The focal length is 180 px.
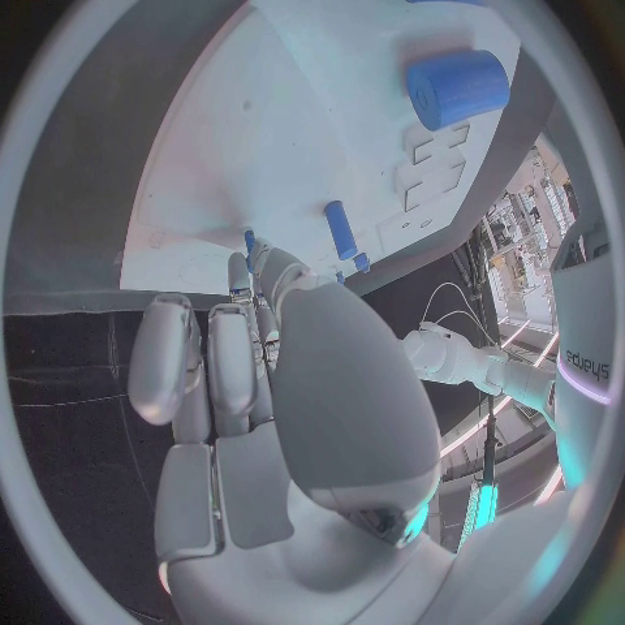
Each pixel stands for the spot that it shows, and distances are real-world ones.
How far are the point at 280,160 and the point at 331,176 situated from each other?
0.045 meters

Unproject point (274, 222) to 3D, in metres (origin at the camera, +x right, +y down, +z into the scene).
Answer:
(-0.029, -0.067, 0.154)

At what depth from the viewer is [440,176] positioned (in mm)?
118

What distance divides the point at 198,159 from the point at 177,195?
28 mm

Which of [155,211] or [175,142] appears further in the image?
[155,211]

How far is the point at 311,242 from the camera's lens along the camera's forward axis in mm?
210

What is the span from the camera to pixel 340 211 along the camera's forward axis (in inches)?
5.30

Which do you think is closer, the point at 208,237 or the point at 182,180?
the point at 182,180

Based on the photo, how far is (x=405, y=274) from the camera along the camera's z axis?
65.9 cm

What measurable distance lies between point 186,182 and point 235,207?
41 mm

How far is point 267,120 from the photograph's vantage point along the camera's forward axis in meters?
0.072

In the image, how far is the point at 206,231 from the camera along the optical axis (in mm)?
129

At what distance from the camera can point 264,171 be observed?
0.334 ft

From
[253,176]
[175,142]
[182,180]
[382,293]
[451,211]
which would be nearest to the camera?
[175,142]

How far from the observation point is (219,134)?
2.71 inches

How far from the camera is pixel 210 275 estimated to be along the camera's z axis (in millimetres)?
198

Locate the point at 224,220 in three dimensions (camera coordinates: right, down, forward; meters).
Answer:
(-0.066, -0.060, 0.128)

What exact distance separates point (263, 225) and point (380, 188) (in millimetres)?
118

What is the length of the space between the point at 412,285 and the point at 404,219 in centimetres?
57.9

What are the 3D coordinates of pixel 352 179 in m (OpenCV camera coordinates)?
(0.039, -0.090, 0.131)

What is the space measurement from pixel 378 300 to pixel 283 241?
66.0cm

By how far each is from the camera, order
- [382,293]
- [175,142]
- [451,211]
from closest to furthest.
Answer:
[175,142]
[451,211]
[382,293]
